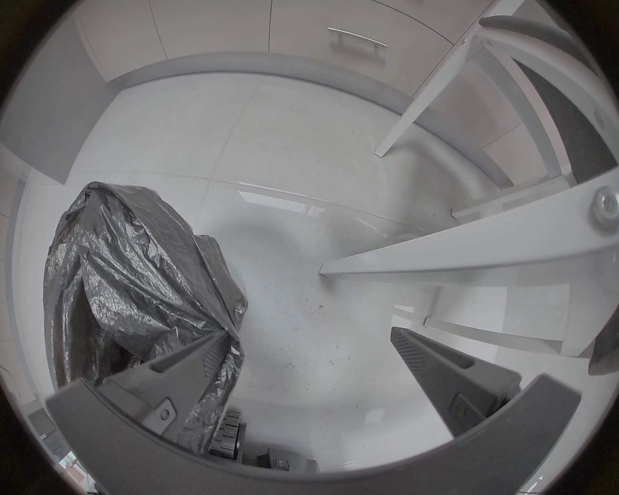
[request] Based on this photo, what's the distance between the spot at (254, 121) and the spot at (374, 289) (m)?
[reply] about 0.538 m
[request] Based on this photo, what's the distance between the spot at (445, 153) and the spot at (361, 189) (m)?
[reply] about 0.493 m
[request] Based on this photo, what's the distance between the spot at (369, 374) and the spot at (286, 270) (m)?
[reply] about 0.340 m
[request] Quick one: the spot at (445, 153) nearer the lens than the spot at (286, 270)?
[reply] no
